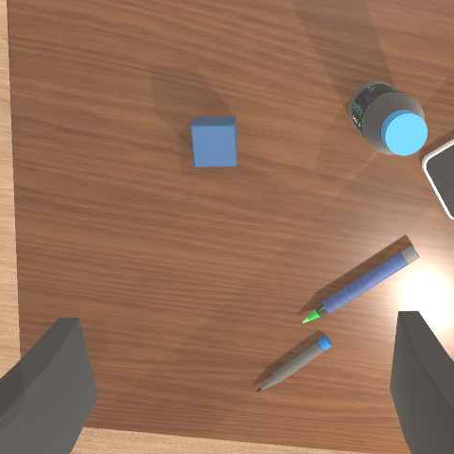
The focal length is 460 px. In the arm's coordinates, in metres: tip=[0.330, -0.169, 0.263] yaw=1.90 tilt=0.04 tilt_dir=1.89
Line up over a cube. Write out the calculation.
Cube: at (214, 141)
Going straight down, the gripper lands at: (253, 104)
Error right in the picture ≈ -0.034 m
Error up in the picture ≈ -0.022 m
Picture right, in the arm's axes = (cos(yaw), sin(yaw)) = (cos(1.90), sin(1.90)) = (-0.323, 0.946)
Picture up, in the arm's axes = (-sin(yaw), cos(yaw)) = (-0.946, -0.323)
Move = error right * picture right + error up * picture up = -0.034 * (-0.323, 0.946) + (-0.022) * (-0.946, -0.323) = (0.032, -0.025) m
New position = tip + move = (0.330, -0.169) + (0.032, -0.025) = (0.362, -0.194) m
Length of the move = sqrt(0.032^2 + (-0.025)^2) = 0.041 m
Already lined up (within 0.02 m)? 0.041 >= 0.02, so no
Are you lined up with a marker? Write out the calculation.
Marker: at (365, 283)
Going straight down, the gripper lands at: (253, 104)
Error right in the picture ≈ 0.106 m
Error up in the picture ≈ -0.180 m
Picture right, in the arm's axes = (cos(yaw), sin(yaw)) = (cos(1.90), sin(1.90)) = (-0.323, 0.946)
Picture up, in the arm's axes = (-sin(yaw), cos(yaw)) = (-0.946, -0.323)
Move = error right * picture right + error up * picture up = 0.106 * (-0.323, 0.946) + (-0.180) * (-0.946, -0.323) = (0.136, 0.158) m
New position = tip + move = (0.330, -0.169) + (0.136, 0.158) = (0.466, -0.011) m
Length of the move = sqrt(0.136^2 + 0.158^2) = 0.208 m
Lined up (within 0.02 m)? 0.208 >= 0.02, so no
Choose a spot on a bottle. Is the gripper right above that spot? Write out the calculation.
Bottle: at (388, 119)
Going straight down, the gripper lands at: (253, 104)
Error right in the picture ≈ 0.096 m
Error up in the picture ≈ 0.004 m
Picture right, in the arm's axes = (cos(yaw), sin(yaw)) = (cos(1.90), sin(1.90)) = (-0.323, 0.946)
Picture up, in the arm's axes = (-sin(yaw), cos(yaw)) = (-0.946, -0.323)
Move = error right * picture right + error up * picture up = 0.096 * (-0.323, 0.946) + 0.004 * (-0.946, -0.323) = (-0.035, 0.090) m
New position = tip + move = (0.330, -0.169) + (-0.035, 0.090) = (0.295, -0.079) m
Length of the move = sqrt((-0.035)^2 + 0.090^2) = 0.097 m
Lined up (within 0.02 m)? 0.097 >= 0.02, so no
